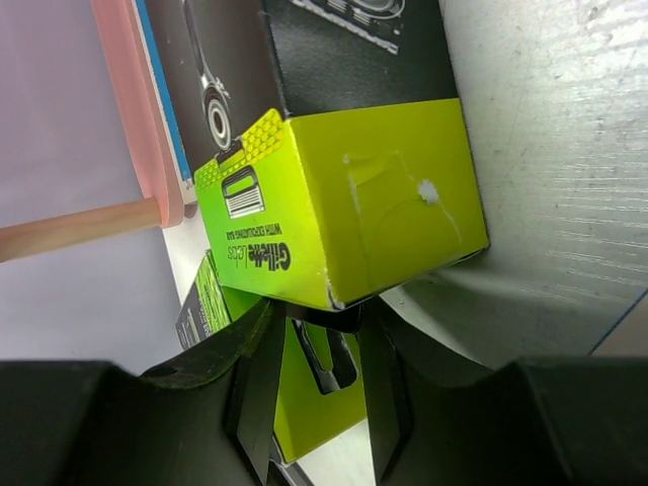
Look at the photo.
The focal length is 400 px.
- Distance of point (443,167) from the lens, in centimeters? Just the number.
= 10.6
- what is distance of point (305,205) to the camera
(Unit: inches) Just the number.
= 3.6
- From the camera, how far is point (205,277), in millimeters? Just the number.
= 193
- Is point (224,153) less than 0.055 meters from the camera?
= No.
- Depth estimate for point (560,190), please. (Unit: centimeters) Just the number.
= 9.4
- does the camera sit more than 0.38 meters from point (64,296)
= Yes.
